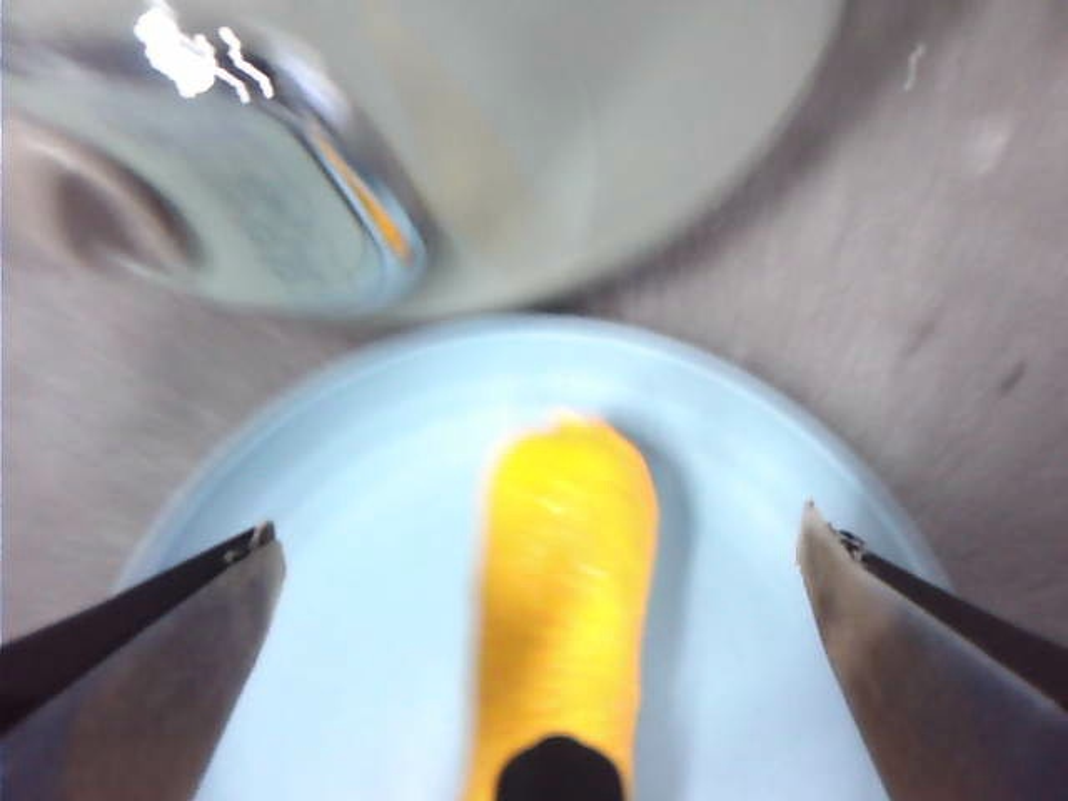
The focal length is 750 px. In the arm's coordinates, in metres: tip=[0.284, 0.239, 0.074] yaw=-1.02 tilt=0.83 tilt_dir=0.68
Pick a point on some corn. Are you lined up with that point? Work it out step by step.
Corn: at (566, 584)
Spot straight below the gripper: (568, 588)
Gap right in the image ~ -0.001 m
Gap up in the image ~ 0.001 m
Image right, in the arm's axes = (cos(yaw), sin(yaw)) = (cos(-1.02), sin(-1.02)) = (0.523, -0.852)
Image up, in the arm's axes = (-sin(yaw), cos(yaw)) = (0.852, 0.523)
Move = gap right * image right + gap up * image up = -0.001 * (0.523, -0.852) + 0.001 * (0.852, 0.523) = (0.000, 0.001) m
New position = tip + move = (0.284, 0.239) + (0.000, 0.001) = (0.284, 0.240) m
Length of the move = sqrt(0.000**2 + 0.001**2) = 0.001 m
Lined up (within 0.02 m)? 0.001 < 0.02, so yes
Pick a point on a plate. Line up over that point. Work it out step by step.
Plate: at (352, 503)
Spot straight below the gripper: (568, 588)
Gap right in the image ~ -0.063 m
Gap up in the image ~ 0.029 m
Image right, in the arm's axes = (cos(yaw), sin(yaw)) = (cos(-1.02), sin(-1.02)) = (0.523, -0.852)
Image up, in the arm's axes = (-sin(yaw), cos(yaw)) = (0.852, 0.523)
Move = gap right * image right + gap up * image up = -0.063 * (0.523, -0.852) + 0.029 * (0.852, 0.523) = (-0.008, 0.069) m
New position = tip + move = (0.284, 0.239) + (-0.008, 0.069) = (0.276, 0.308) m
Length of the move = sqrt((-0.008)**2 + 0.069**2) = 0.069 m
Lined up already (within 0.02 m)? 0.069 >= 0.02, so no
